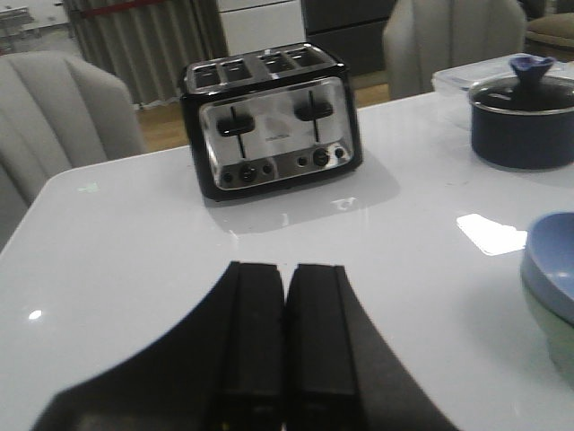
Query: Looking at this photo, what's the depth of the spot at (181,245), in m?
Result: 0.608 meters
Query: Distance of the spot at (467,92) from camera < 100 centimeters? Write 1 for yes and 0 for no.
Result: 1
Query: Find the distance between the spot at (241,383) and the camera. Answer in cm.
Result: 7.4 centimeters
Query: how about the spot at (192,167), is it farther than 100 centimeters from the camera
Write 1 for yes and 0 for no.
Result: 0
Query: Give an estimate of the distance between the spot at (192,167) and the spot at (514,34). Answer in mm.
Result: 1281 millimeters
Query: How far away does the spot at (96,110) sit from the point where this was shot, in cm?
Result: 155.2 centimeters
